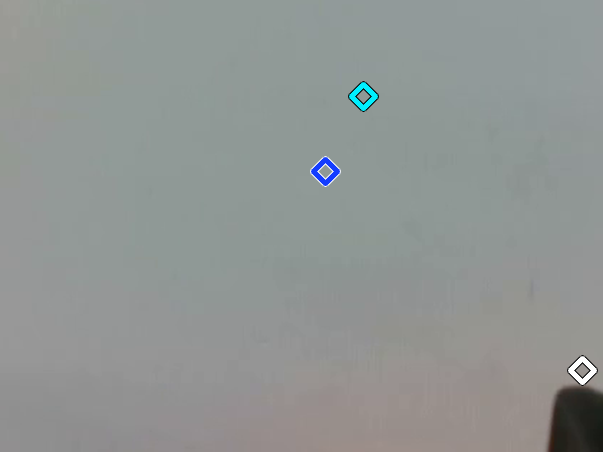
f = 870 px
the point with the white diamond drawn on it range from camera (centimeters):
33.8
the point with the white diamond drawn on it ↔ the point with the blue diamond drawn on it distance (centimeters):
12.8
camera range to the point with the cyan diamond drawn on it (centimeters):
34.5
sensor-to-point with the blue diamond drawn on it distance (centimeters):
36.1
